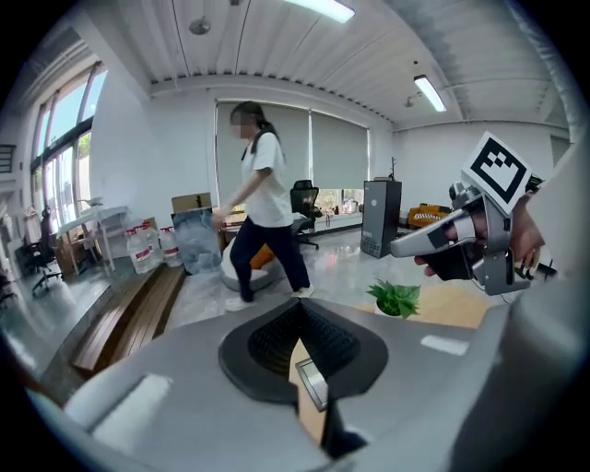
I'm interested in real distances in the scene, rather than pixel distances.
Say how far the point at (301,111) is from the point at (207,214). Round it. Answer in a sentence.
A straight line from the point at (301,111) to the point at (207,214) would be 2.5 m long.

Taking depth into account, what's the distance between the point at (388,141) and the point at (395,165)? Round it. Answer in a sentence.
As the crow flies, the point at (388,141) to the point at (395,165) is 0.7 m.

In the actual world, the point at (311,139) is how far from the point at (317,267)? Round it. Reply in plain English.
Straight-line distance, the point at (311,139) to the point at (317,267): 2.3 m.

